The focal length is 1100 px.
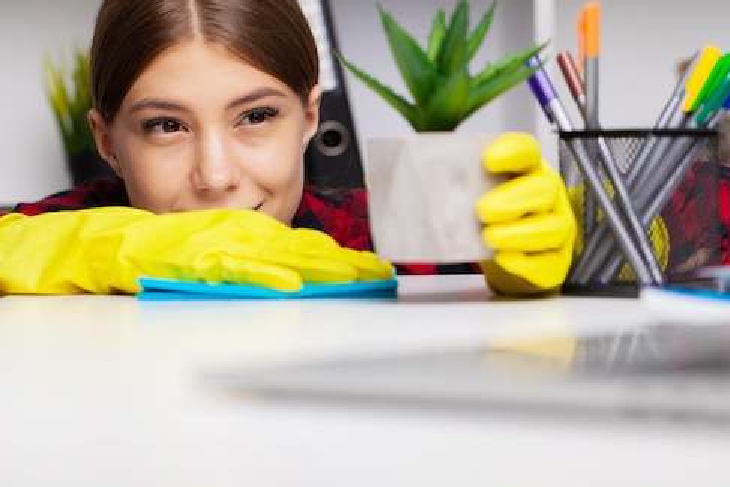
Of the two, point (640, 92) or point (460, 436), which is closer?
point (460, 436)

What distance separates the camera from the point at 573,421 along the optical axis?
0.73 ft

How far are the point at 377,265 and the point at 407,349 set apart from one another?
1.15 ft

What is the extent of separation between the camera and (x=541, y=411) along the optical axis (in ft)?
0.76

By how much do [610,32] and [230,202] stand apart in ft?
4.32

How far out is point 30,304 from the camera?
64cm

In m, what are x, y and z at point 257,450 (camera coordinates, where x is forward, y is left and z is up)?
(0.22, 0.02, -0.04)

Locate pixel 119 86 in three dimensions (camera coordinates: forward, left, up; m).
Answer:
(1.17, 0.26, 0.17)

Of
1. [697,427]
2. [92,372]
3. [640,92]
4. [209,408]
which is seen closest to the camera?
[697,427]

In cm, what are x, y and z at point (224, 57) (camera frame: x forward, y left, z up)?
(115, 15, 19)

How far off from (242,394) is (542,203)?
382 mm

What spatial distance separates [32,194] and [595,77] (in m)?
1.78

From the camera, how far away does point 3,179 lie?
229cm

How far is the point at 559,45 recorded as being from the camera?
7.07 feet

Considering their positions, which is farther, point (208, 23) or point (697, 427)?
point (208, 23)

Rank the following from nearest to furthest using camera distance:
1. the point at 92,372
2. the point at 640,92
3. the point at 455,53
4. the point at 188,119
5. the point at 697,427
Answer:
the point at 697,427 → the point at 92,372 → the point at 455,53 → the point at 188,119 → the point at 640,92

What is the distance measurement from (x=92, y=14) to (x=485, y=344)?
2.10 metres

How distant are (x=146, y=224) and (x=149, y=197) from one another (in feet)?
1.44

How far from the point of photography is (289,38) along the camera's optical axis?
1.23m

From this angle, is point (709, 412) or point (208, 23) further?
point (208, 23)

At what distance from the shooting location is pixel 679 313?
1.47ft

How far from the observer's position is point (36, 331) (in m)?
0.47

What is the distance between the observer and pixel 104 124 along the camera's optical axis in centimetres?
125
